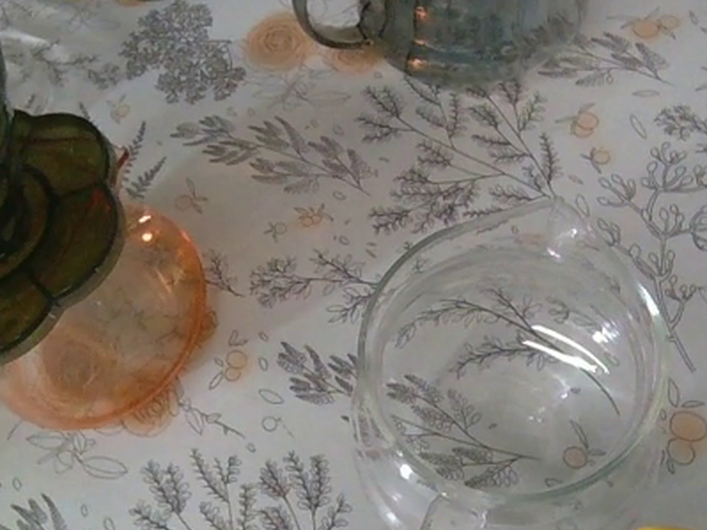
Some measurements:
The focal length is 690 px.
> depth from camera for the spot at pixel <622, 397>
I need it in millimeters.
approximately 258 mm
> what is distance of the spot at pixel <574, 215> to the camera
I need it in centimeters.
approximately 28.0 cm
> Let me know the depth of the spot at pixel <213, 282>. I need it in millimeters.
approximately 311 mm
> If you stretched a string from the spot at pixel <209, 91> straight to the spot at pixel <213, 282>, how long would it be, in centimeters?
approximately 11.2 cm
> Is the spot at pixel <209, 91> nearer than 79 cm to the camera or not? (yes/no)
yes
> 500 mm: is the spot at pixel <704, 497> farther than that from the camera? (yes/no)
no
